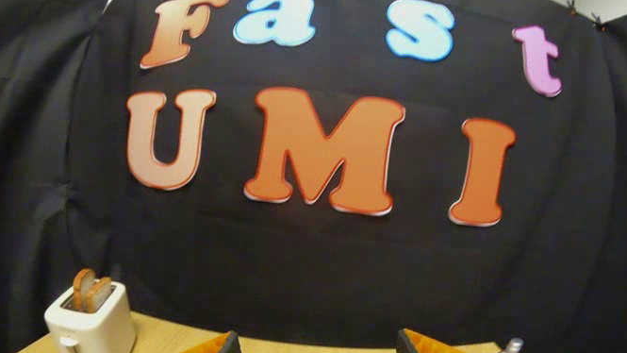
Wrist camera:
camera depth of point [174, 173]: 0.84m
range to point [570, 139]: 0.73m
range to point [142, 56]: 0.88m
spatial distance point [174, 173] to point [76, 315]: 0.54m
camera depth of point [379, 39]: 0.79m
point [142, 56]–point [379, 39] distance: 0.77m
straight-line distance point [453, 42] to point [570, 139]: 0.51m
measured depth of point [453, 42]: 0.77m
